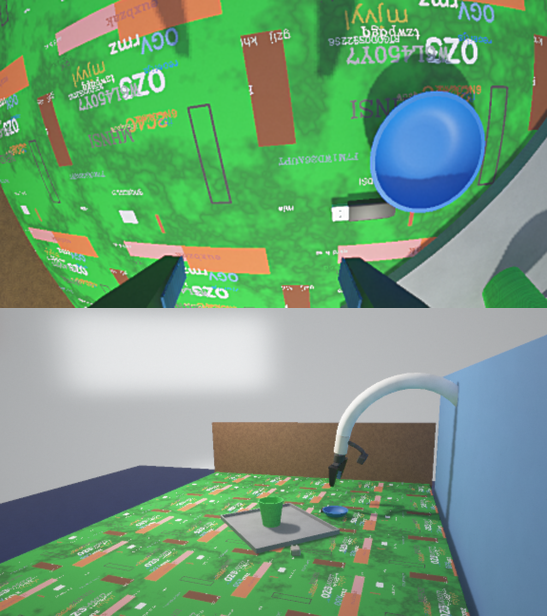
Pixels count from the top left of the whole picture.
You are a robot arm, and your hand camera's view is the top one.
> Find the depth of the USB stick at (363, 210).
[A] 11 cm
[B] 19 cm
B
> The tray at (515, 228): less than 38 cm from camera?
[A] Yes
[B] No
A
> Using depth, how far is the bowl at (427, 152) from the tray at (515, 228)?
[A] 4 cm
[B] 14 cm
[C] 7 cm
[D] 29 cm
B
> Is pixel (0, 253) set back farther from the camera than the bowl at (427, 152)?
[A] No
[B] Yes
B
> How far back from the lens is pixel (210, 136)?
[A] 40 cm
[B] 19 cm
B
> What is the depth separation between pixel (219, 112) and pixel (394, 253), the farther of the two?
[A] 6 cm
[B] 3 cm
B
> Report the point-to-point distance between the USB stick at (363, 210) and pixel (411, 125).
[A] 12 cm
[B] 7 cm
B
